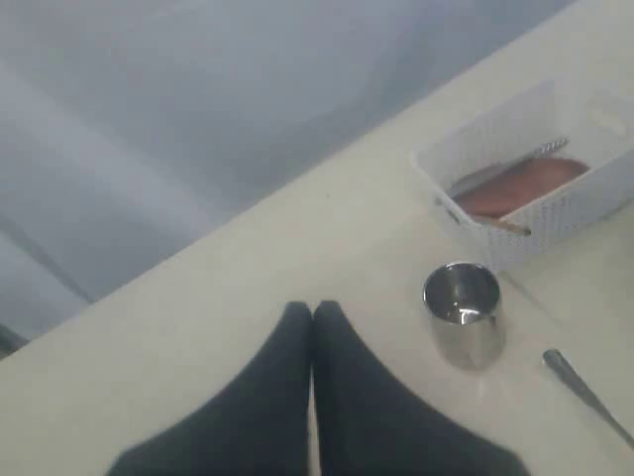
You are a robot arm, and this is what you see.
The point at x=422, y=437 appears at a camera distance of 2.4 in.
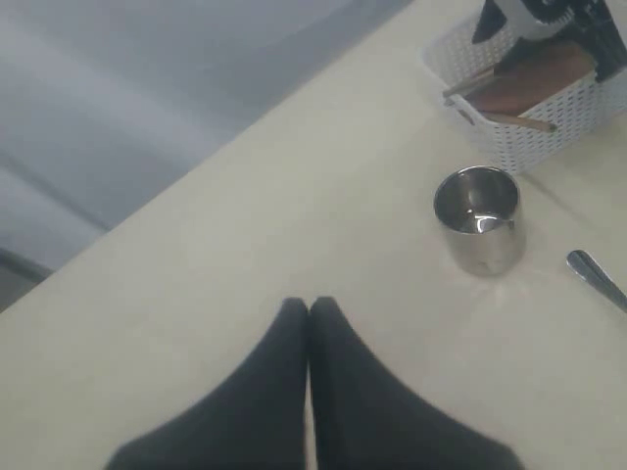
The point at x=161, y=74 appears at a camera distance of 24.1 in.
